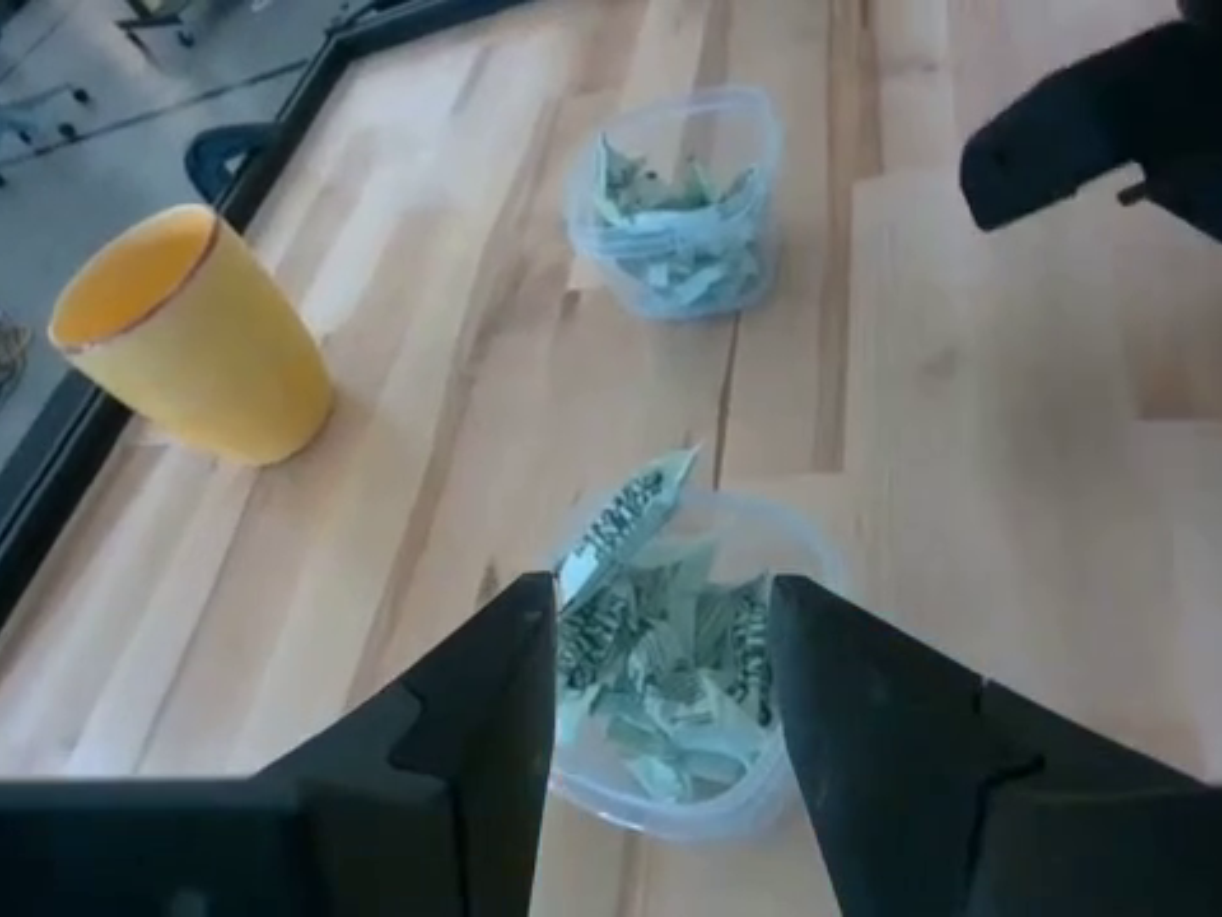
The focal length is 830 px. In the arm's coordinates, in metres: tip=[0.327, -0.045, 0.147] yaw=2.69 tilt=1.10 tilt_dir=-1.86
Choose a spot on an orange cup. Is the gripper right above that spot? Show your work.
Orange cup: at (179, 327)
Going straight down, the gripper lands at: (800, 893)
Gap right in the picture ~ -0.199 m
Gap up in the picture ~ 0.197 m
Picture right, in the arm's axes = (cos(yaw), sin(yaw)) = (cos(2.69), sin(2.69)) = (-0.900, 0.436)
Picture up, in the arm's axes = (-sin(yaw), cos(yaw)) = (-0.436, -0.900)
Move = gap right * picture right + gap up * picture up = -0.199 * (-0.900, 0.436) + 0.197 * (-0.436, -0.900) = (0.093, -0.264) m
Target = tip + move = (0.327, -0.045) + (0.093, -0.264) = (0.420, -0.309) m
Length of the move = sqrt(0.093**2 + (-0.264)**2) = 0.280 m
Lined up (within 0.02 m)? 0.280 >= 0.02, so no
